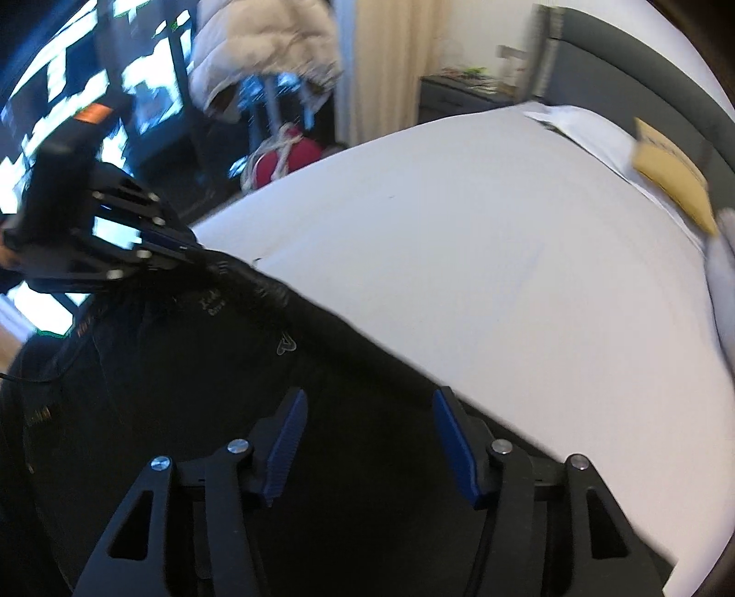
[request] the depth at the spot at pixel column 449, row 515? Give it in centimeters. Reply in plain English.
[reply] In camera coordinates, the spot at pixel column 449, row 515 has a depth of 15.2 centimeters.
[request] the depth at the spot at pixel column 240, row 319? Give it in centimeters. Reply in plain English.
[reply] In camera coordinates, the spot at pixel column 240, row 319 has a depth of 22.3 centimeters.
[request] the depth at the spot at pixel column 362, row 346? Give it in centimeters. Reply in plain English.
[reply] In camera coordinates, the spot at pixel column 362, row 346 has a depth of 21.2 centimeters.
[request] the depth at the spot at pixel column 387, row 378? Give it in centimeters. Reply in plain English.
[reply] In camera coordinates, the spot at pixel column 387, row 378 has a depth of 20.4 centimeters.
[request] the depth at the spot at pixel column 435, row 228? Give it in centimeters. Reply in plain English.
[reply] In camera coordinates, the spot at pixel column 435, row 228 has a depth of 31.3 centimeters.
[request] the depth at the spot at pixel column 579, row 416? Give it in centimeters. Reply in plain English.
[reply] In camera coordinates, the spot at pixel column 579, row 416 has a depth of 19.2 centimeters.
